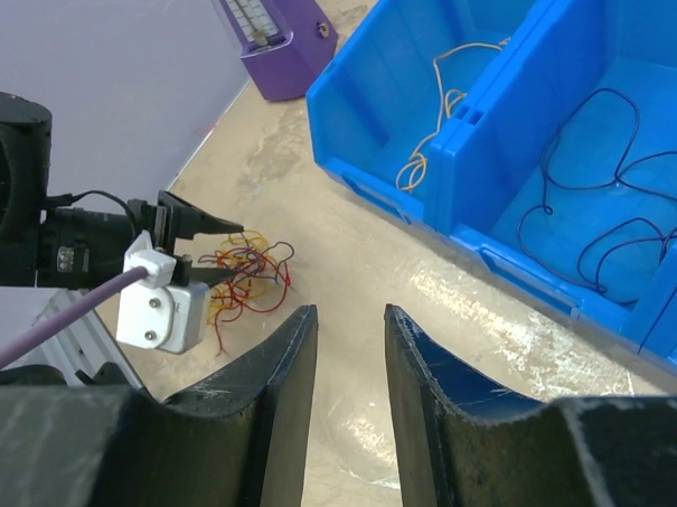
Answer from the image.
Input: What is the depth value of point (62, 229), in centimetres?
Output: 29.0 cm
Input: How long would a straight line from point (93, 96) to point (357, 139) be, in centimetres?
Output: 37.4 cm
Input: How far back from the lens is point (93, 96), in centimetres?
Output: 57.4 cm
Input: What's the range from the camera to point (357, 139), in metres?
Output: 0.432 m
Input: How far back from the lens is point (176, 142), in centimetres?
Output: 67.1 cm
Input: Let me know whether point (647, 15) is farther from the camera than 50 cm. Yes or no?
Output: No
